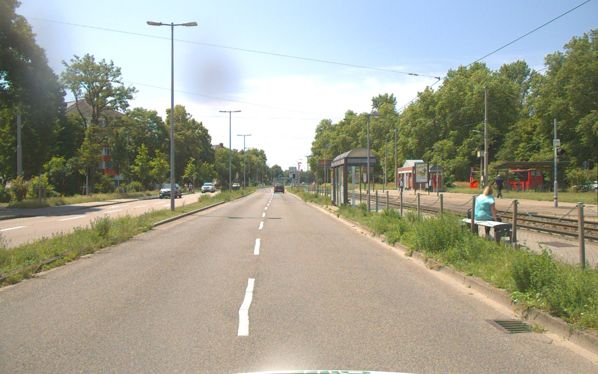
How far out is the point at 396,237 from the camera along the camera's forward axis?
497 inches

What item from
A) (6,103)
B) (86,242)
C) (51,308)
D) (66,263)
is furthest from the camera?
(6,103)

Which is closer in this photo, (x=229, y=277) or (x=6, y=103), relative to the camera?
(x=229, y=277)

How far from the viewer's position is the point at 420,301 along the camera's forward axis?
265 inches

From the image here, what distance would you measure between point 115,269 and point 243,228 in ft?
25.8

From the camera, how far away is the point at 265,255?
10.6 m

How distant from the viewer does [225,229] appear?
53.7 ft

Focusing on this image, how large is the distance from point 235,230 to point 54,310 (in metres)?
10.0

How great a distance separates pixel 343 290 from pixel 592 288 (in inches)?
125

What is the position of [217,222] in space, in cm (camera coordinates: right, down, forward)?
(-323, 135, 1880)

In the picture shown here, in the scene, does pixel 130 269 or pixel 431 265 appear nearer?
pixel 130 269

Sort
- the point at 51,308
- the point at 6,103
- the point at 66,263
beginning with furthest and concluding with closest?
the point at 6,103
the point at 66,263
the point at 51,308

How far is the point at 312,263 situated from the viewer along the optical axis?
9709 mm

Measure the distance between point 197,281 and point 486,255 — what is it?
15.9 feet

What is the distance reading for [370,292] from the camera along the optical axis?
7198 millimetres

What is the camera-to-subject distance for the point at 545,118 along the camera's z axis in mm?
78914

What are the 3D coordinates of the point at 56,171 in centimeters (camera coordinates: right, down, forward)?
(-2329, -108, 4726)

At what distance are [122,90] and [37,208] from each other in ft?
89.7

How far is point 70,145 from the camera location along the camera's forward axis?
174 ft

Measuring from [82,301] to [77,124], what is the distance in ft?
205

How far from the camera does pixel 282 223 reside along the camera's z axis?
1875 cm

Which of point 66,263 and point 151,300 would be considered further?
point 66,263

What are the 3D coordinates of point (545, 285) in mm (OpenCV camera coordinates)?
(2910, 1169, 6067)
